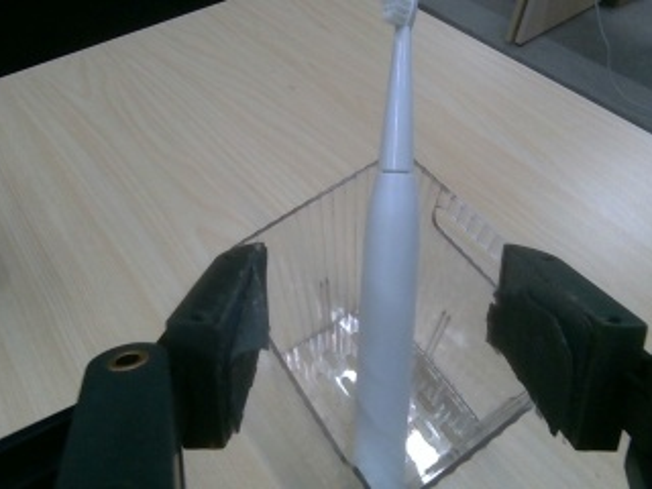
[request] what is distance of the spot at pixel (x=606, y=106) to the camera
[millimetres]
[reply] Around 1388 mm.
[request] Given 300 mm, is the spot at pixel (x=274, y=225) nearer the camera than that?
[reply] Yes.
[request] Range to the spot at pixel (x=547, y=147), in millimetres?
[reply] Around 363 mm.
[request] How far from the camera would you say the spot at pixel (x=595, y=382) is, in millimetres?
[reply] Around 68 mm.
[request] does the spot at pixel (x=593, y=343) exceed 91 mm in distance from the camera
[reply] No.
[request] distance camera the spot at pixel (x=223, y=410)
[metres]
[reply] Around 0.071 m.
